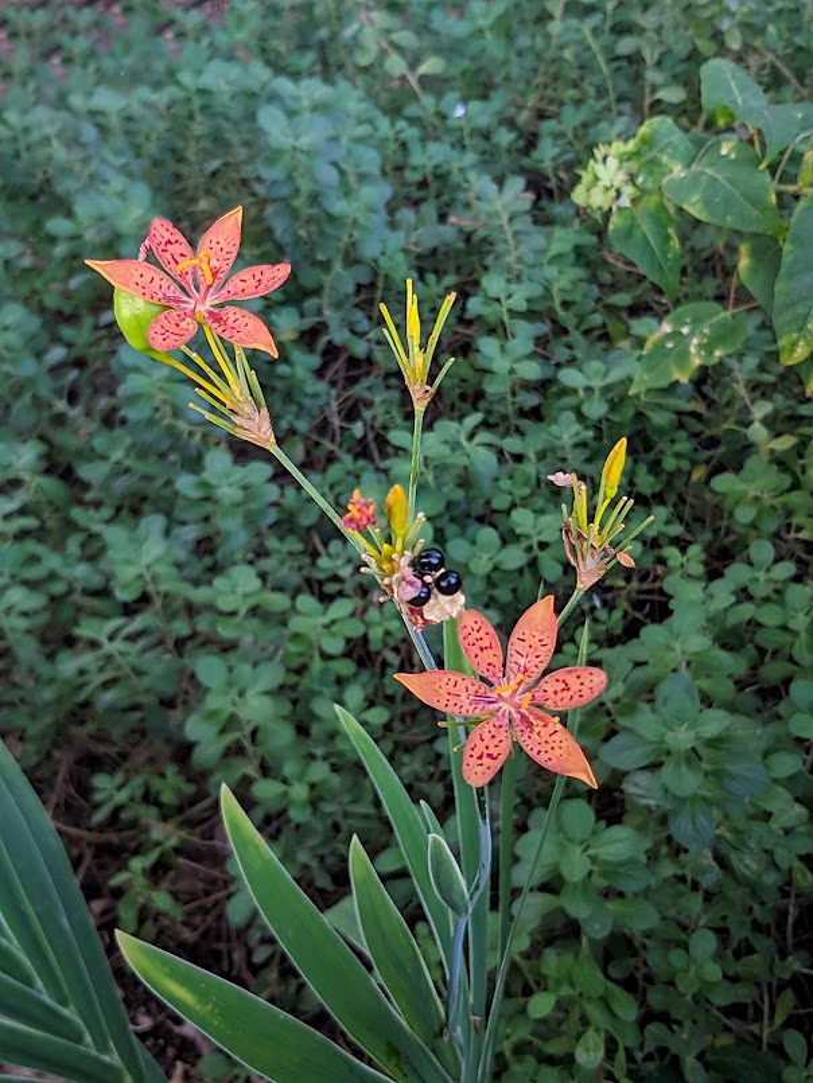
**Estimate how far from the lens the green stem at [505, 846] is. Round it. Use a full sentence.**
The distance from the camera to the green stem at [505, 846] comes out to 39 cm.

**In the real world, how wide is the orange petal at [450, 692]? Round it. Use a full sentence.**
The orange petal at [450, 692] is approximately 1 cm in width.

**How wide does the orange spotted flower at [512, 694] measure? Round it. Use a full sentence.**
The true width of the orange spotted flower at [512, 694] is 5 cm.

**Now find how far the orange petal at [450, 692] is from the green stem at [505, 846]. Round it. Use a full sentence.**
The direct distance between the green stem at [505, 846] and the orange petal at [450, 692] works out to 8 cm.

